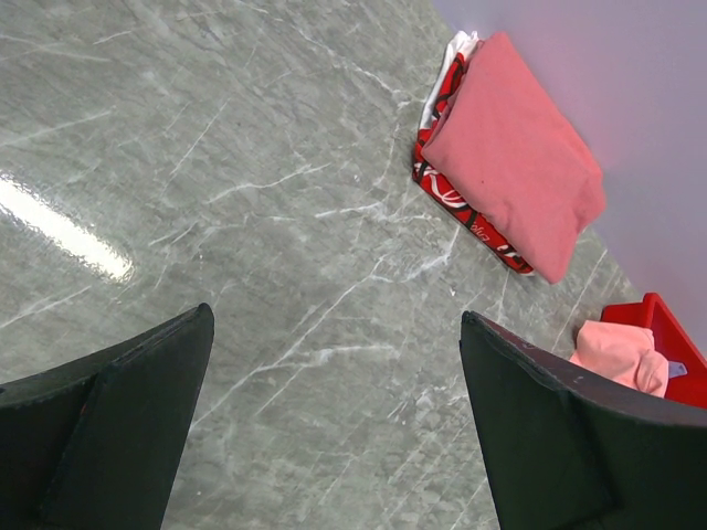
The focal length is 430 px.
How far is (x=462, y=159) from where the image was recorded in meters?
0.46

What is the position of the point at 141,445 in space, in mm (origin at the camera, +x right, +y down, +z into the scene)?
(-49, 42, 101)

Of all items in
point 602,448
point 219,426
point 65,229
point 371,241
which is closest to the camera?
point 602,448

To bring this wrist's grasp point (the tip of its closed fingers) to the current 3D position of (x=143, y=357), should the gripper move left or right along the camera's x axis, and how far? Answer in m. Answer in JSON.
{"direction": "left", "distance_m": 0.043}

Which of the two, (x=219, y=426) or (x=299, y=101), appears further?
(x=299, y=101)

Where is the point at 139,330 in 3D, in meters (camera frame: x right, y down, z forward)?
(-0.156, 0.046, 0.315)

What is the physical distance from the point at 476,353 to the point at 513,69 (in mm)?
496

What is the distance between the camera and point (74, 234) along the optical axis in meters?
0.30

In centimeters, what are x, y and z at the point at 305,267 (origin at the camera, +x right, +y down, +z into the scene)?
(-4.3, 0.0, 39.9)

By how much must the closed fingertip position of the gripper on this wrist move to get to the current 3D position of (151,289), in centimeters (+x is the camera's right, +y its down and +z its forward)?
(-14.4, -0.1, 17.4)

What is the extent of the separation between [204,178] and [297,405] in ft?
0.69

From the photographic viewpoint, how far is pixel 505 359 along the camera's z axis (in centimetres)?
10.4

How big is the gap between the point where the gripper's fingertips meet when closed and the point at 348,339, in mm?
274

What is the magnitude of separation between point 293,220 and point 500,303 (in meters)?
0.31

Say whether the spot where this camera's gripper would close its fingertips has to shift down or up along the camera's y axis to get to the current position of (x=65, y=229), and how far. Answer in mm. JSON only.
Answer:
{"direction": "up", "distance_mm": 44}

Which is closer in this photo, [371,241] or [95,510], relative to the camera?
[95,510]

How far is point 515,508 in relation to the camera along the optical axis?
9.8cm

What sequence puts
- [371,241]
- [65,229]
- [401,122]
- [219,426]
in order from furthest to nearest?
[401,122]
[371,241]
[219,426]
[65,229]

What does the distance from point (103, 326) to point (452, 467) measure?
38.3 centimetres

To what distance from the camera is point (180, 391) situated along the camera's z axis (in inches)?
4.81

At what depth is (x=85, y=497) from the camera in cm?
8.0

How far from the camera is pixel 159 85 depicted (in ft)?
1.12

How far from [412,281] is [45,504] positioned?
0.42m

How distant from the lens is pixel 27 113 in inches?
11.39

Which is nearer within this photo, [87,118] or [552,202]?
[87,118]

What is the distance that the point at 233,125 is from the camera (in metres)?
0.37

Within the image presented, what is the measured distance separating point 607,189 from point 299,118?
1.633 feet
